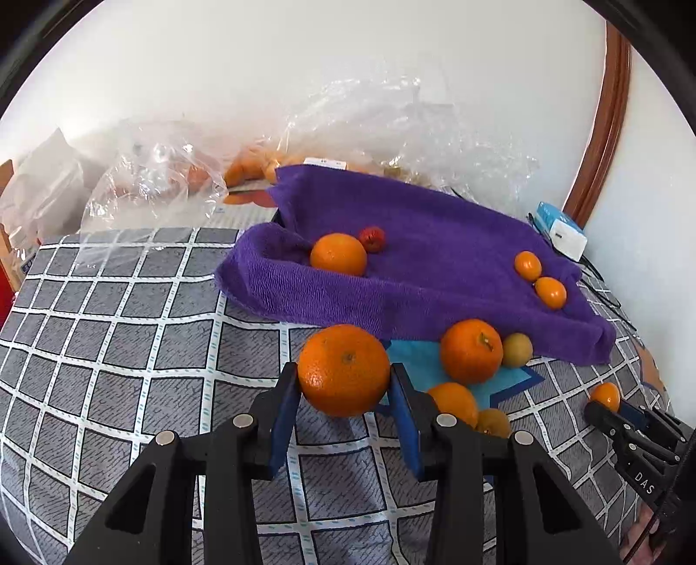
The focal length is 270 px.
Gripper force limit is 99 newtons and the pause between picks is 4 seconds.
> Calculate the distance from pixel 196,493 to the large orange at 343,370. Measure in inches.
about 3.5 inches
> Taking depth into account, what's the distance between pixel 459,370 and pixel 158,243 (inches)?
about 9.7 inches
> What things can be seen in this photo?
There are oranges, smaller orange fruits, brownish round fruits, a small red fruit, a purple towel, clear plastic bags, a checked cloth, a blue and white box and black grippers.
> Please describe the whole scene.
A table with a grey and white checked cloth holds a rumpled purple towel and several fruits. Two black jaws are around an orange in the front, and another black gripper is at the right with a small orange fruit. Clear plastic bags sit at the back against a white wall.
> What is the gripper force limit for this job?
The gripper force limit is 99 newtons.
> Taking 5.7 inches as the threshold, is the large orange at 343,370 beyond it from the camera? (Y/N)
N
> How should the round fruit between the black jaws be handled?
Grip it gently and evenly from both sides so the peel isn't bruised or split.
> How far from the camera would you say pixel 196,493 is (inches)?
about 3.2 inches
